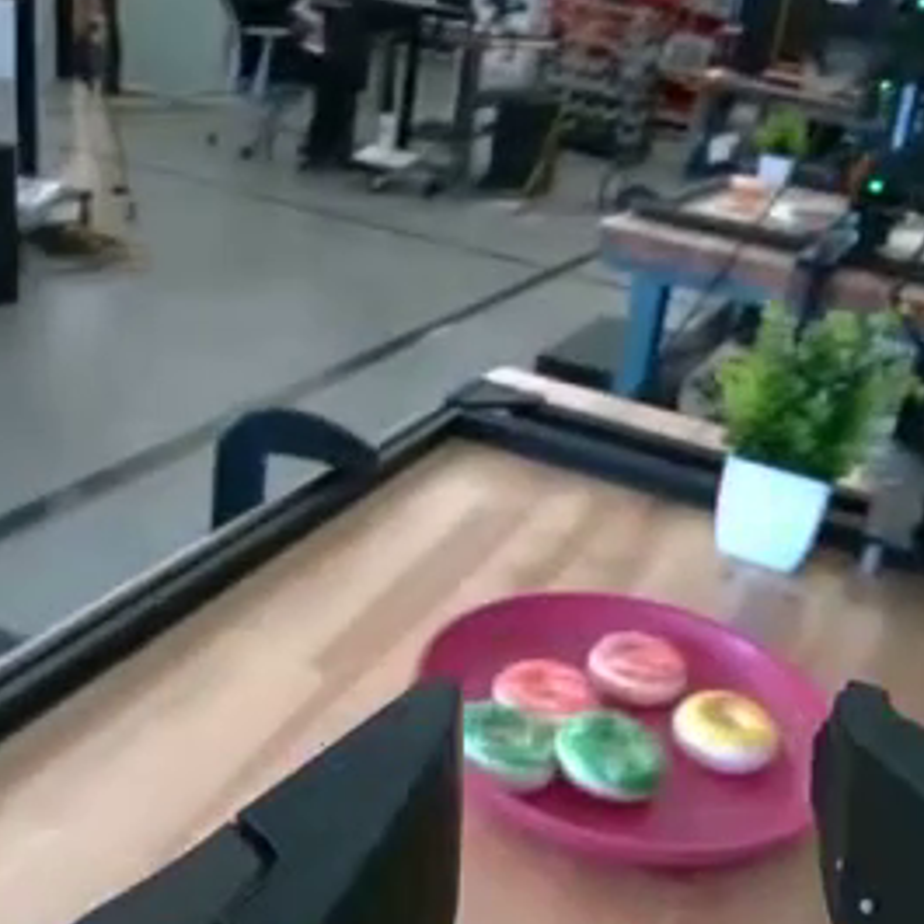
Horizontal centring requires the green-iced donut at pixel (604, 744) to move toward the left.
The translation of the green-iced donut at pixel (604, 744) that puts it where the red plate at pixel (713, 821) is, in camera coordinates, is 2 inches to the right, 1 inch down and 0 inches back.
